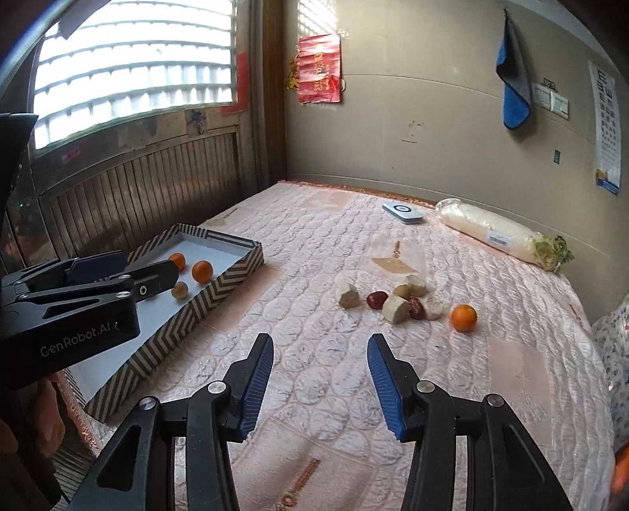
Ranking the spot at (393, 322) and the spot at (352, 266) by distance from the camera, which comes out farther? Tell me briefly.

Farther: the spot at (352, 266)

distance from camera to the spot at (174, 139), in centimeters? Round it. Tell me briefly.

Maybe 49 cm.

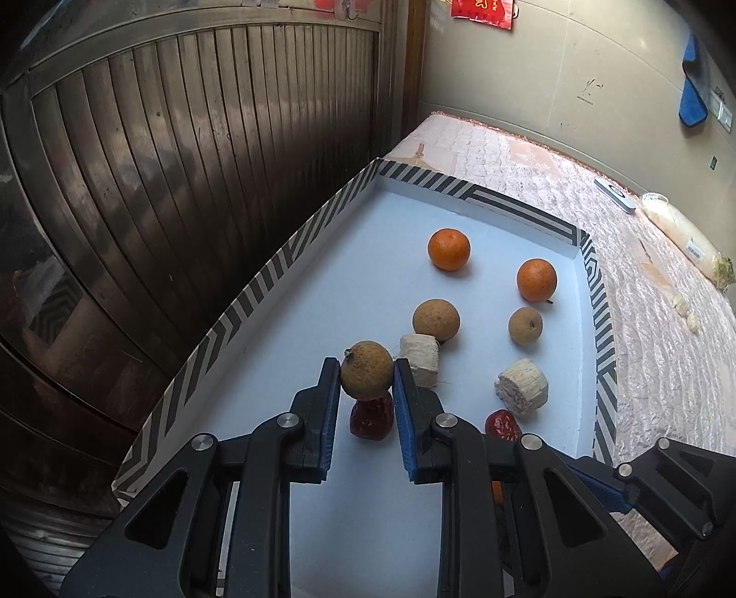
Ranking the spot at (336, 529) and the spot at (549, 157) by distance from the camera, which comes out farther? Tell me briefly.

Farther: the spot at (549, 157)

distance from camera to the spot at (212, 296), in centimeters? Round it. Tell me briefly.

Maybe 29 cm.

